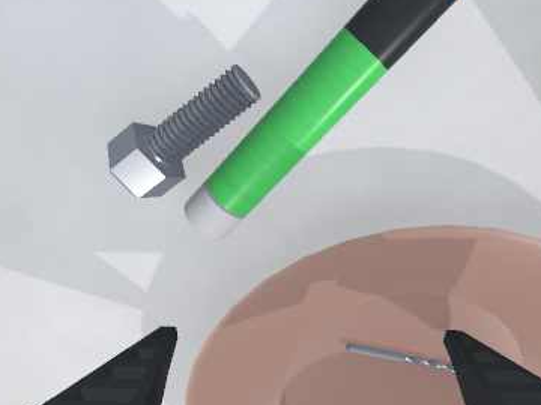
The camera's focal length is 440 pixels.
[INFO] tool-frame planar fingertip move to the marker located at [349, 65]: right 0 in, up 4 in
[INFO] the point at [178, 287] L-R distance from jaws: left 2 in
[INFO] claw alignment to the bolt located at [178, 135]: left 2 in, up 3 in
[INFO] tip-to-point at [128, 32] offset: left 2 in, up 4 in, forward 0 in
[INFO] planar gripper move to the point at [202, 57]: left 1 in, up 4 in
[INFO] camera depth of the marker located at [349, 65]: 4 in
